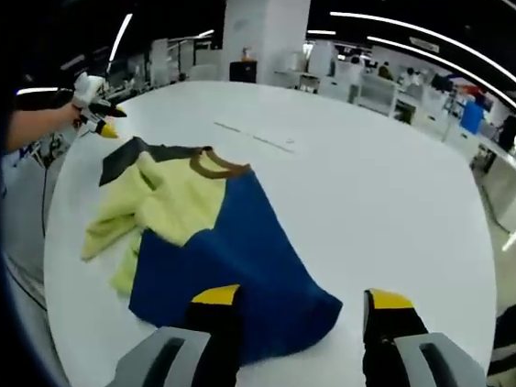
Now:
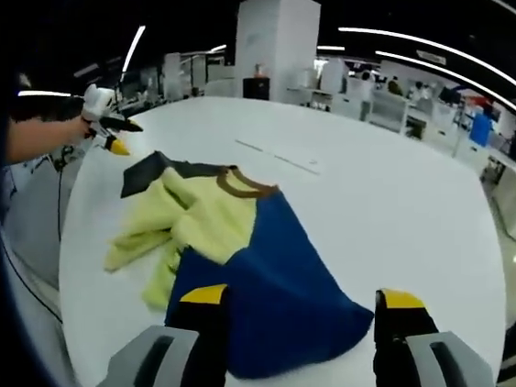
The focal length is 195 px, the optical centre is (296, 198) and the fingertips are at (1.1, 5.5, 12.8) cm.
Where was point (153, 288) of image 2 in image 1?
[121, 273]
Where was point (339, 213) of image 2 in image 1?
[313, 193]
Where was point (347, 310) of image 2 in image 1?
[315, 298]
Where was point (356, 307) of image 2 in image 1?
[325, 295]
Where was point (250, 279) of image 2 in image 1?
[210, 263]
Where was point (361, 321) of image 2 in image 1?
[329, 311]
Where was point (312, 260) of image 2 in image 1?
[281, 244]
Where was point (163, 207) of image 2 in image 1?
[135, 192]
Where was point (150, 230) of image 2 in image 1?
[120, 215]
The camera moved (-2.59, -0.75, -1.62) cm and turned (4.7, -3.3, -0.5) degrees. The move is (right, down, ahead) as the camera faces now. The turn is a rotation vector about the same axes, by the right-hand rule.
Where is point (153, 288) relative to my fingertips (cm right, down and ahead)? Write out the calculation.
In image 1: (121, 273)
Lens distortion: too large to triangulate
Depth ~ 16.1 cm
Right of the camera ~ -16.4 cm
Down from the camera ~ 10.3 cm
Offset = (right, down, depth) - fingertips = (-16.4, 10.3, 16.1) - (1.1, 5.5, 12.8) = (-17.5, 4.8, 3.3) cm
Between the fingers? no
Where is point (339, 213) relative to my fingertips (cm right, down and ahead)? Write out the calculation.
In image 1: (313, 193)
Lens distortion: small
With the camera's turn undone = (313, 193) rotated by (-4.7, 3.3, 0.5) degrees = (324, 209)
Disparity in x = 324 - 339 = -15 px
Pixels from centre = 324 - 296 = 28 px
Depth = (focal length * move right - pixels from centre * move ahead) / disparity = (195 * (-2.59) - 28 * (-1.62)) / (-15) = (-505.05 - (-45.36)) / (-15) = -459.69 / (-15) = 30.6 cm
Right of the camera = (x - centre x) * depth / focal length = (339 - 296) * 30.6 / 195 = 6.7 cm
Down from the camera = (y - centre y) * depth / focal length = (213 - 198) * 30.6 / 195 = 2.4 cm
Offset = (right, down, depth) - fingertips = (6.7, 2.4, 30.6) - (1.1, 5.5, 12.8) = (5.6, -3.1, 17.8) cm
Between the fingers? no
